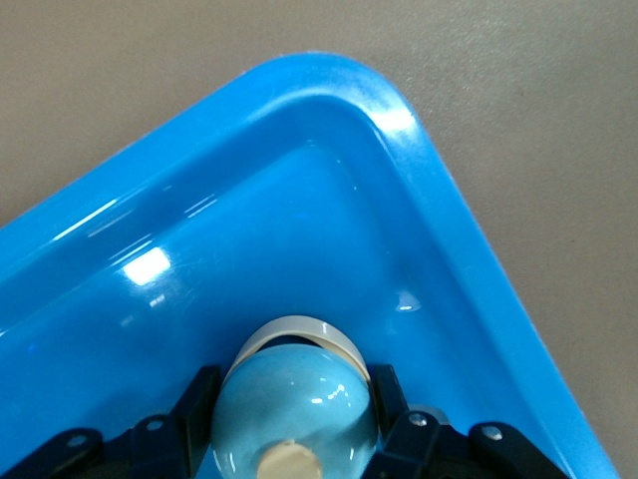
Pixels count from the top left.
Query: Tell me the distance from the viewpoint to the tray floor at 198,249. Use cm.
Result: It's about 15.1 centimeters away.
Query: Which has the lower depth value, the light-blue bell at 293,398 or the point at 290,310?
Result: Going with the light-blue bell at 293,398.
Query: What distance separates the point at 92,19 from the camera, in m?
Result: The depth is 0.145 meters.
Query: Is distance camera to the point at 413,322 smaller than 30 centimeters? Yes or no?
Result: Yes.
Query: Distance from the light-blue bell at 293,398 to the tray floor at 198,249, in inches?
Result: About 2.7 inches apart.
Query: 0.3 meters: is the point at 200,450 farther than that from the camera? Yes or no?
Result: No.
